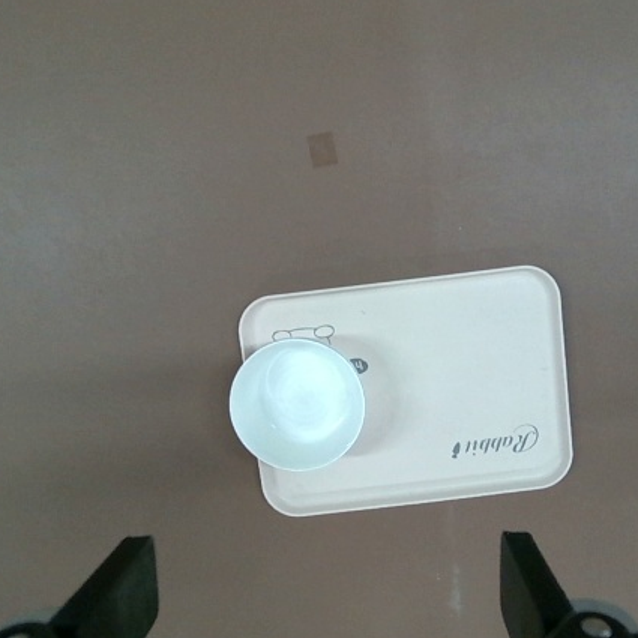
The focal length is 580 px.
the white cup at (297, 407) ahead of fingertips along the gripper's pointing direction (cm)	38.8
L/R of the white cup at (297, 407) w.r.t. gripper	left
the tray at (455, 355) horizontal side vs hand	right
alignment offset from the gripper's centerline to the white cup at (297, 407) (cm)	left 5.7 and down 5.1
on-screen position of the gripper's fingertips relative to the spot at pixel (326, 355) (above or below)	below
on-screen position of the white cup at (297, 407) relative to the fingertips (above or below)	above
